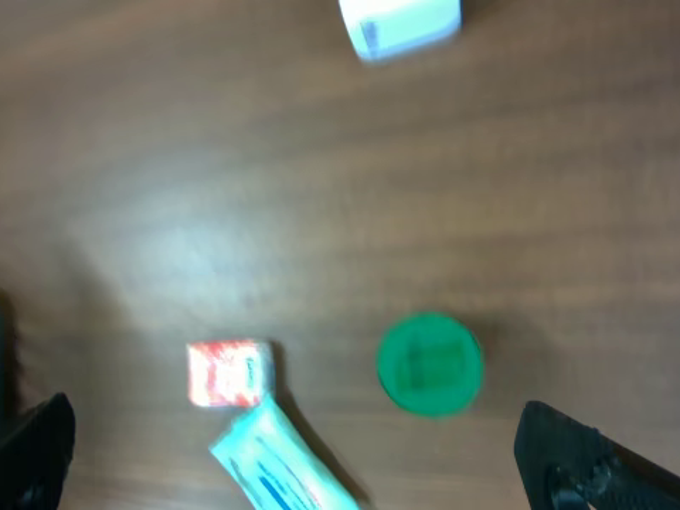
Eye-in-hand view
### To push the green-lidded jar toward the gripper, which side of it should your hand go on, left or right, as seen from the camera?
Right

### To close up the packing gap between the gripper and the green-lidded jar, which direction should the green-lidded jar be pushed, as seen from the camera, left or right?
Left

